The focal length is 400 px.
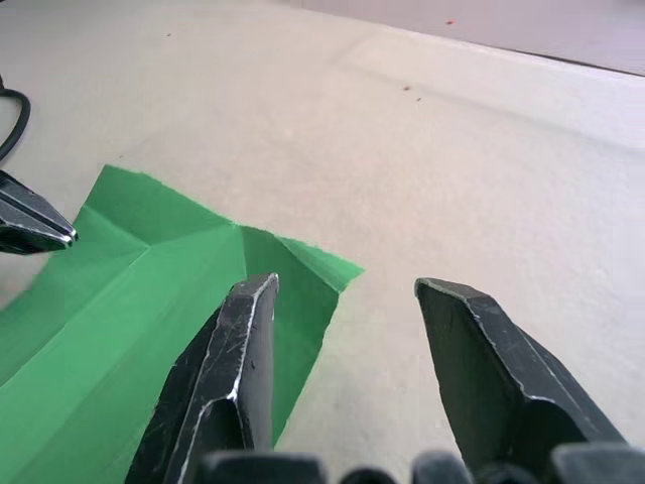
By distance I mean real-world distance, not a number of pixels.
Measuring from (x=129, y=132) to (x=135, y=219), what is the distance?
78 millimetres

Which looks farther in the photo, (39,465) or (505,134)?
(505,134)

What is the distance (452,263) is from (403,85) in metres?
0.119

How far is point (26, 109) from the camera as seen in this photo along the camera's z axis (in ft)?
0.925

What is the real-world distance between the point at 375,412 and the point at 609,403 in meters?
0.067

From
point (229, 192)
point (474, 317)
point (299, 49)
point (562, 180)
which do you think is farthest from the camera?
point (299, 49)

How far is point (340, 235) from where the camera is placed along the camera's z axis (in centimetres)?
16.8

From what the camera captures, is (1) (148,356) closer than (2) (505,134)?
Yes

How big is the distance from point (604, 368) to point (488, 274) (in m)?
0.045

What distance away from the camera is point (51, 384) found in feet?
0.485

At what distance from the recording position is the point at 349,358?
13.6 cm

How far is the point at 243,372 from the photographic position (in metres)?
0.063

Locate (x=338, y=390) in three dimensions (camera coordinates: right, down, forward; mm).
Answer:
(5, 50, 130)

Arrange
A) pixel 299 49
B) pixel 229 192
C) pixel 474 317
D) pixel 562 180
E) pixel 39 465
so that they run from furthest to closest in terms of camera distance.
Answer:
pixel 299 49 > pixel 229 192 > pixel 562 180 > pixel 39 465 > pixel 474 317

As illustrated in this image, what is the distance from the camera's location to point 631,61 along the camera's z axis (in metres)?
0.194

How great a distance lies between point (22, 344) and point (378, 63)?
0.231 m

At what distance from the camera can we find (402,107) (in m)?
0.210

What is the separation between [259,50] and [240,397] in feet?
0.866

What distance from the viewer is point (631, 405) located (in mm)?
110

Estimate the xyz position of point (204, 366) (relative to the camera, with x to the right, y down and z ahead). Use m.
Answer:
(-0.019, 0.021, 0.064)

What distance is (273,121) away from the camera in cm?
22.3

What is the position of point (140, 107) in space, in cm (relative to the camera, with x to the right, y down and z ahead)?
(-12.0, -8.8, 25.9)

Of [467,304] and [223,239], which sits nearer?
[467,304]
